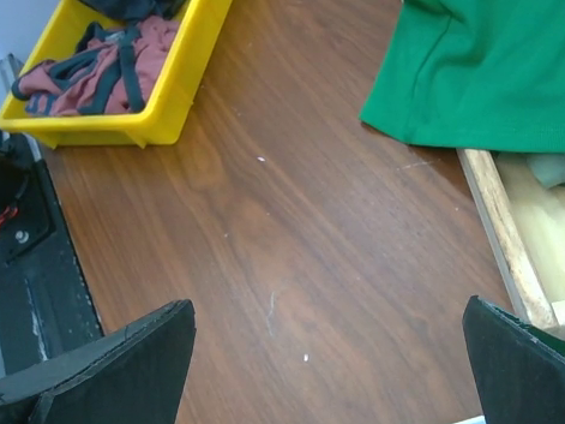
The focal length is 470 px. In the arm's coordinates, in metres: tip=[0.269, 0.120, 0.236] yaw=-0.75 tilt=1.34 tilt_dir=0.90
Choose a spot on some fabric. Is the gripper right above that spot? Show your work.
Fabric: at (518, 53)
Going straight down, the gripper lands at: (429, 406)
Error right in the image ≈ 0.097 m
Error up in the image ≈ 0.229 m
Image right, in the arm's axes = (cos(yaw), sin(yaw)) = (cos(-0.75), sin(-0.75)) = (0.732, -0.682)
Image up, in the arm's axes = (-sin(yaw), cos(yaw)) = (0.682, 0.732)
Move = error right × image right + error up × image up = 0.097 × (0.732, -0.682) + 0.229 × (0.682, 0.732) = (0.227, 0.101) m
New position = tip + move = (0.269, 0.120) + (0.227, 0.101) = (0.496, 0.221) m
Distance to move = √(0.227² + 0.101²) = 0.248 m
Lined up (within 0.02 m)? 0.248 ≥ 0.02, so no
